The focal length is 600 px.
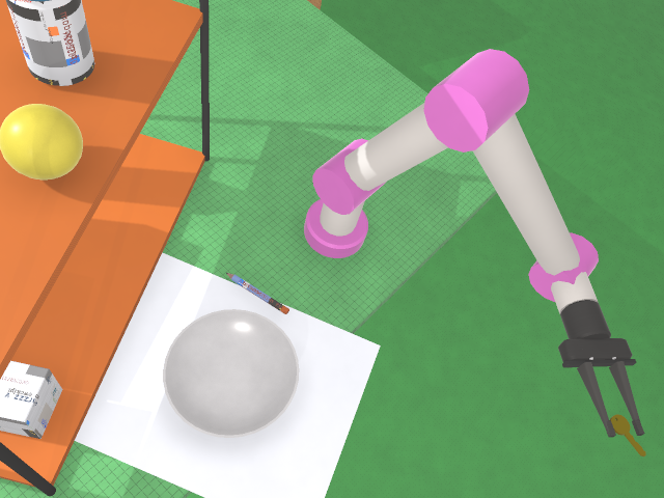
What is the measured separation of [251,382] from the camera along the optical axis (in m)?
0.779

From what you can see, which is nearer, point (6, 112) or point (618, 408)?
point (6, 112)

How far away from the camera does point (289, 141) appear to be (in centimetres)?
100.3

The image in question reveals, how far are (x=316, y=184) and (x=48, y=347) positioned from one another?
39.0 centimetres

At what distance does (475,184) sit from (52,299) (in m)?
0.672

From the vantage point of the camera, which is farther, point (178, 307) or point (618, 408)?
point (618, 408)

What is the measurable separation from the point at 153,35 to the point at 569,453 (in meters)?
1.631

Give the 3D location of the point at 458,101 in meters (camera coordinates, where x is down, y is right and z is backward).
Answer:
(-0.137, 0.117, -0.554)

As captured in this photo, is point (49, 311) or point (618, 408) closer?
point (49, 311)

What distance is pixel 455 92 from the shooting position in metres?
0.550

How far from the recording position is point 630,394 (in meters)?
0.767

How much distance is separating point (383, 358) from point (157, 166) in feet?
3.569

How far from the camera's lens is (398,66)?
8.188 ft

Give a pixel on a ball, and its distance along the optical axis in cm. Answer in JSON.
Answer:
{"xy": [40, 141], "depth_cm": 51.7}

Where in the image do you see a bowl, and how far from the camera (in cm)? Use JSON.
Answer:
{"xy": [230, 374], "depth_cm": 78.0}

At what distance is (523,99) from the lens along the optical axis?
0.586m

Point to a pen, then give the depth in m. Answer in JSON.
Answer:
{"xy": [258, 294], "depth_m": 0.840}

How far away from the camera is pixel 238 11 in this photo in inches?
45.08

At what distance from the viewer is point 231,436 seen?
2.325ft

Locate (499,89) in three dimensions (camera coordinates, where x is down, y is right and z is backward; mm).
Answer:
(-148, 156, -556)

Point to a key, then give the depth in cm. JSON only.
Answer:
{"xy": [624, 429], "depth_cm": 74.2}
